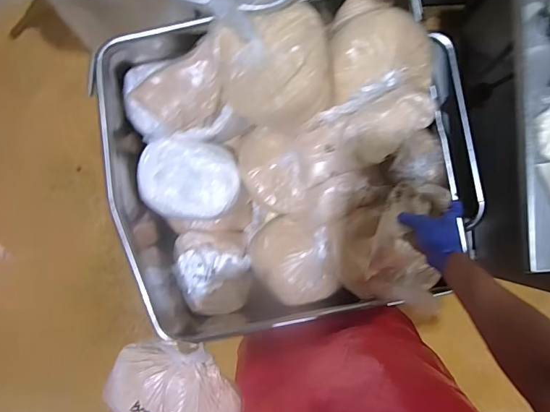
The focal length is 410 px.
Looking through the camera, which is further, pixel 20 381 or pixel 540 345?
pixel 20 381

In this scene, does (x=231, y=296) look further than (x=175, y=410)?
Yes

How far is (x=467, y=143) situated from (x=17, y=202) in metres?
1.630

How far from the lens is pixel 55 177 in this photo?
5.423 ft

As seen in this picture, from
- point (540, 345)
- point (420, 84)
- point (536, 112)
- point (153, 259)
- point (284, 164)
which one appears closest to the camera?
point (540, 345)

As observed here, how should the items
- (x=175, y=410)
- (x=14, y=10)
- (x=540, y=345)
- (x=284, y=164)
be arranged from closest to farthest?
1. (x=540, y=345)
2. (x=175, y=410)
3. (x=284, y=164)
4. (x=14, y=10)

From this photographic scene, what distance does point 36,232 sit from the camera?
5.395 feet

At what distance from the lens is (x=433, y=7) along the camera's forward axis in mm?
1677

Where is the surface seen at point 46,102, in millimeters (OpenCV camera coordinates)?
(-897, -400, 1658)

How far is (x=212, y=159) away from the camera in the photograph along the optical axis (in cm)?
99.8

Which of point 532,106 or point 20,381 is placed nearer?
point 532,106

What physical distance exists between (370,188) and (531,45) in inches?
13.86

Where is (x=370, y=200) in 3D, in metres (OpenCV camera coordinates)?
(0.196, -0.008, 0.863)

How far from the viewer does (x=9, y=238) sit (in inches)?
65.42

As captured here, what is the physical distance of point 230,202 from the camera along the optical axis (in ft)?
3.254

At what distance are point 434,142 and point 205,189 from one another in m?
0.518

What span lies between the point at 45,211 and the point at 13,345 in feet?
1.914

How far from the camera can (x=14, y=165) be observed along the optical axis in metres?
1.666

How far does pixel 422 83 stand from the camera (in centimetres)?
85.6

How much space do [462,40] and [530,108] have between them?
3.507 feet

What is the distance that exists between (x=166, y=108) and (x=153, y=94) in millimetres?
41

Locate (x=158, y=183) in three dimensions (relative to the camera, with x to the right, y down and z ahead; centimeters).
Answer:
(-27.5, -5.0, 97.8)

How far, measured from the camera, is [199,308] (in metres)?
1.077
